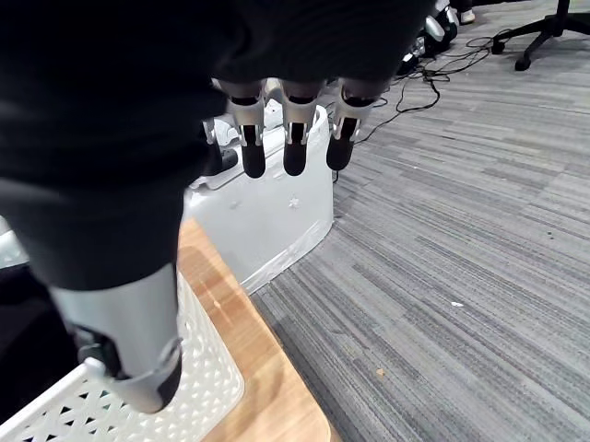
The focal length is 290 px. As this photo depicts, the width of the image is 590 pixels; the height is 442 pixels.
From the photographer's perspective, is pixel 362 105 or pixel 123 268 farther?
pixel 362 105

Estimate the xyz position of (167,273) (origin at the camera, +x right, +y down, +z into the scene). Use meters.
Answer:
(-0.032, 0.011, 0.081)

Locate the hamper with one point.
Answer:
(207, 391)

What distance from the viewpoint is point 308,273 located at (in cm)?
95.0

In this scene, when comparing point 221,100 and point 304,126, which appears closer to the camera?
point 221,100

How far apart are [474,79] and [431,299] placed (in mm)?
1360

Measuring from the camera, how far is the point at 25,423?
0.489 feet

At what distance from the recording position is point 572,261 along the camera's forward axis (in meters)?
0.704

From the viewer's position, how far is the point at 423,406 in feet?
1.974

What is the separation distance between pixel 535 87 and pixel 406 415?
148.0 cm

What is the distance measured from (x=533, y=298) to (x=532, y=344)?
0.119 metres

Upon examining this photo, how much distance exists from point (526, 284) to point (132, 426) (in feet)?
2.829

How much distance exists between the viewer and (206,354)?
0.212m

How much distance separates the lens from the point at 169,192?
0.210 ft

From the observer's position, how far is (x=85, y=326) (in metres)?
0.076

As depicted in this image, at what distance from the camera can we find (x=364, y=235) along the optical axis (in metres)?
0.993

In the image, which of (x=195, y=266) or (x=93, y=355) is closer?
(x=93, y=355)

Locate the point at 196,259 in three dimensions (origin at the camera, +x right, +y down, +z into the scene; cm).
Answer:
(-12.5, 3.6, 43.0)
